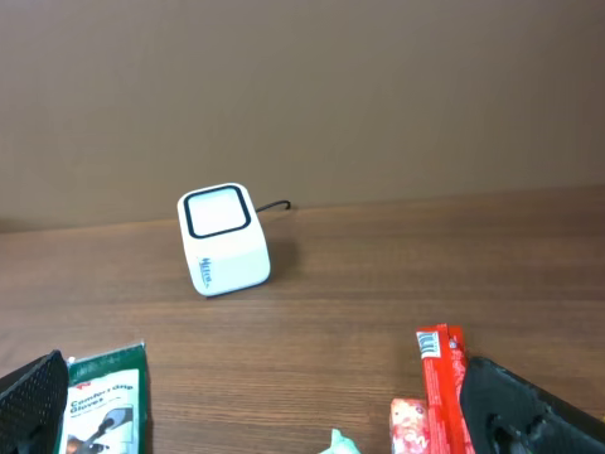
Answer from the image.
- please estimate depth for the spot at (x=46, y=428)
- 3.2 in
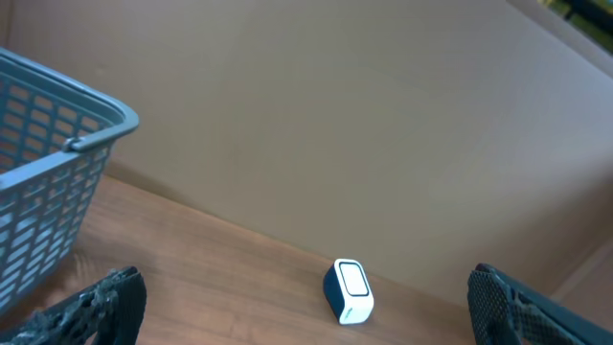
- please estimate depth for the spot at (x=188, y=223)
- 29.2 in
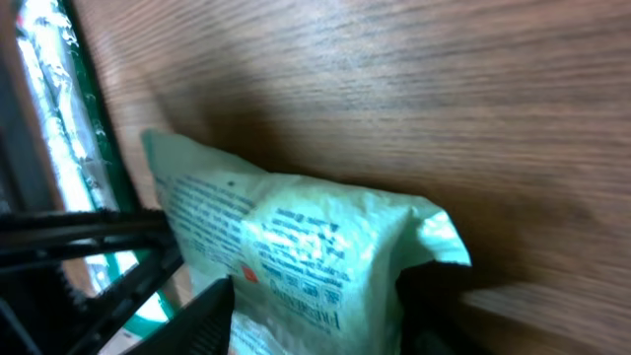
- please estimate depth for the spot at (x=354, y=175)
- 3.7 in
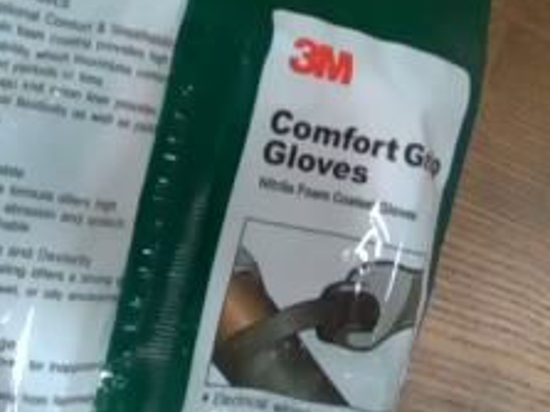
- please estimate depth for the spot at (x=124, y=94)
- 6.6 in
